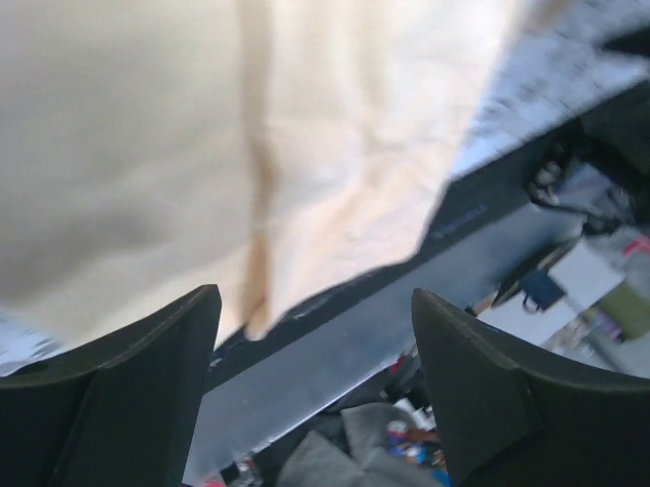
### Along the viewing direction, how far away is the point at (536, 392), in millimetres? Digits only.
65

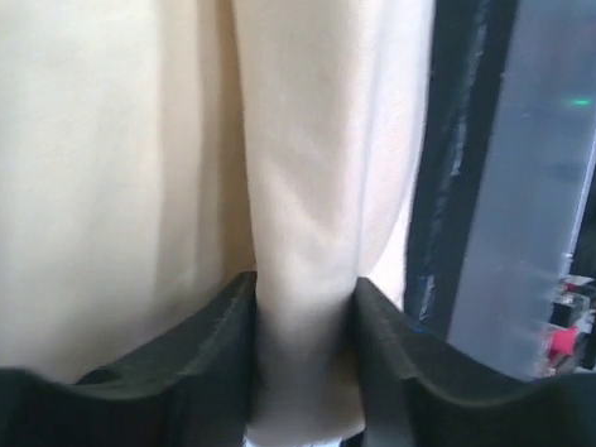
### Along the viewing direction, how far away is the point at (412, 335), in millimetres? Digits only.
96

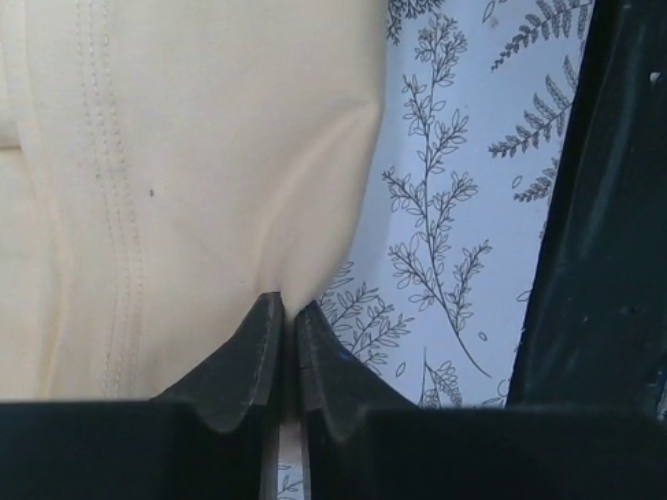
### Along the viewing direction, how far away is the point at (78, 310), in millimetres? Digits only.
152

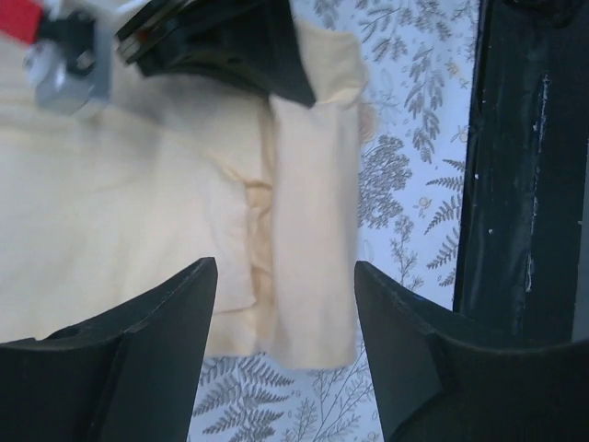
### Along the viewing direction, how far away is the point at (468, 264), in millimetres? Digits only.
321

